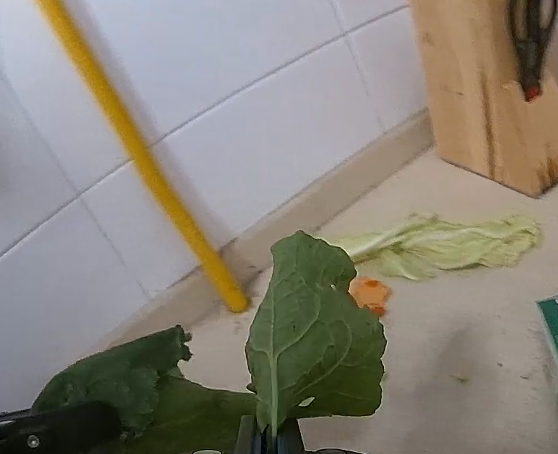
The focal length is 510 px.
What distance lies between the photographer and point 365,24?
1.771 feet

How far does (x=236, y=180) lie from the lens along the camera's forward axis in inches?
20.09

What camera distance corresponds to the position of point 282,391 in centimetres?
11.8

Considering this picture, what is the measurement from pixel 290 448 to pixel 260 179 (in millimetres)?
436

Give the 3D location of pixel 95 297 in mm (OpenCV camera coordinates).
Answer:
(-175, 64, 463)

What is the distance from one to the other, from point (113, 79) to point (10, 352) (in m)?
0.271

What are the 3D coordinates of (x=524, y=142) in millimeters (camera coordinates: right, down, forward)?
(218, -82, 419)

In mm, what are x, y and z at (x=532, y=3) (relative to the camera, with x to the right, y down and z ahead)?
(201, -189, 351)

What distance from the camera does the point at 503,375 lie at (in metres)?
0.297

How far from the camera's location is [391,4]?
1.802ft

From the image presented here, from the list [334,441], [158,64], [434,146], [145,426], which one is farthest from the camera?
[434,146]

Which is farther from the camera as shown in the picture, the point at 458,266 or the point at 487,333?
the point at 458,266

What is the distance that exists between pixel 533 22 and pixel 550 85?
0.077m

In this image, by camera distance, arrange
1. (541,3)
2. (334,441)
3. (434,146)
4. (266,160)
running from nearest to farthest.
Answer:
(334,441) → (541,3) → (266,160) → (434,146)

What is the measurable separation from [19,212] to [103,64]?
0.487 ft

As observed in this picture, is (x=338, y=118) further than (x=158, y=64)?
Yes

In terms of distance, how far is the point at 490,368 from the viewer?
1.009ft

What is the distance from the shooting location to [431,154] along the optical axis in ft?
1.925

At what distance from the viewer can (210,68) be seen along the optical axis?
470mm

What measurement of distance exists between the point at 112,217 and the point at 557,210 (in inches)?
15.82

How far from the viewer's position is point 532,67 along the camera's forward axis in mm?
395

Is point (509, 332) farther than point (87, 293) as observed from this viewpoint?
No

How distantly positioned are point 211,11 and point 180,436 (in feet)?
1.263
